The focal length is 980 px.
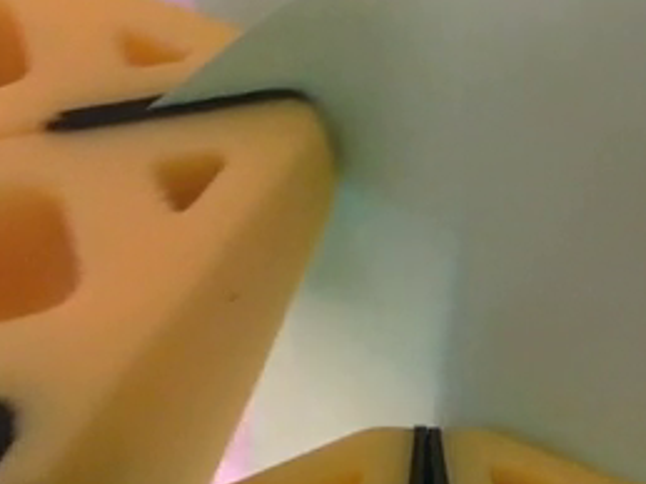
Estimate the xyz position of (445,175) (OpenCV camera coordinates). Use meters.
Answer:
(0.010, -0.006, 0.082)

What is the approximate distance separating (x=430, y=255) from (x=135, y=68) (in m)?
0.03

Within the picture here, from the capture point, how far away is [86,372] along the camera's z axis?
6.5 centimetres

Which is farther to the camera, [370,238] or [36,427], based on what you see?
[370,238]

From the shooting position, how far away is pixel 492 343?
3.41 inches

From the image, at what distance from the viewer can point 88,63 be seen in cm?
7.9

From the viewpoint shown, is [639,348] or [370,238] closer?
[639,348]

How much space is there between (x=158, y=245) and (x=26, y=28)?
23 mm

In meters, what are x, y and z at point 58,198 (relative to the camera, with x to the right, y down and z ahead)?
(-0.019, -0.003, 0.072)

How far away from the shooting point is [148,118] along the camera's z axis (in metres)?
0.08

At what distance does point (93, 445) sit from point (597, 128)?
0.129 ft

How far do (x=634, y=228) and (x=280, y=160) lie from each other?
1.10 inches

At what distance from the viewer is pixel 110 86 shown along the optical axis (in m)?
0.08

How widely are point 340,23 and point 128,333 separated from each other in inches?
1.19

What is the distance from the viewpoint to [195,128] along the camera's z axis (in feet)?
0.26

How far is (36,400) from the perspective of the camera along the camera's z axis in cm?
6.4

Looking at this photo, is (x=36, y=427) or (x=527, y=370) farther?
(x=527, y=370)

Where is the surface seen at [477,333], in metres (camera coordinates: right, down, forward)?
(0.014, 0.008, 0.088)

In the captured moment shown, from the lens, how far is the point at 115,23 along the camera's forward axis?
8.3 centimetres

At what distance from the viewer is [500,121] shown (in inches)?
2.91
